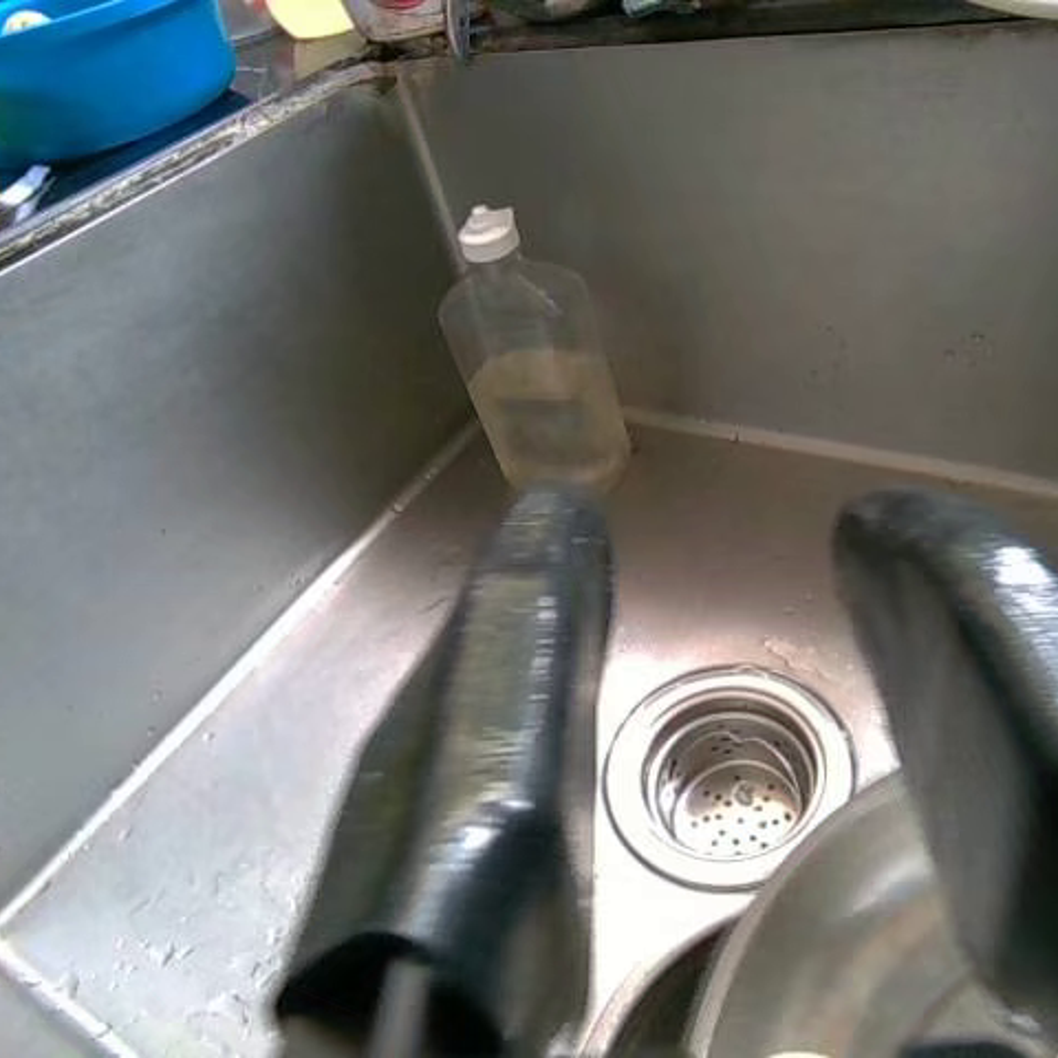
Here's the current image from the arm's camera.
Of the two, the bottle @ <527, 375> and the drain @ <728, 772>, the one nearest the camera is the drain.
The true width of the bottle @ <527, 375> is 0.081 m.
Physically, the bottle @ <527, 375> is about 0.164 m in length.
